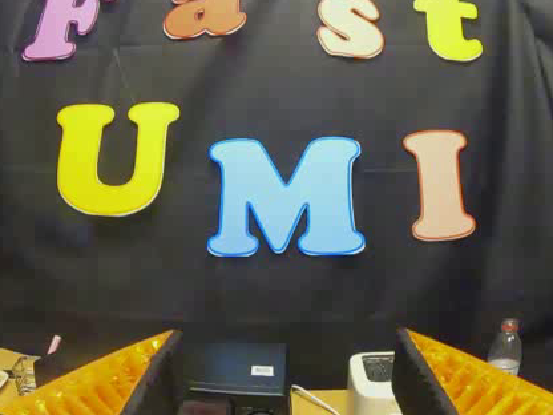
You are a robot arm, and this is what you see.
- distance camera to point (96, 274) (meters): 0.916
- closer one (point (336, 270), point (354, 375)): point (354, 375)
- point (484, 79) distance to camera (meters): 1.009
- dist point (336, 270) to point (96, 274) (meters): 0.536
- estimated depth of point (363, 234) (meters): 0.950
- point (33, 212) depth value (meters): 0.933
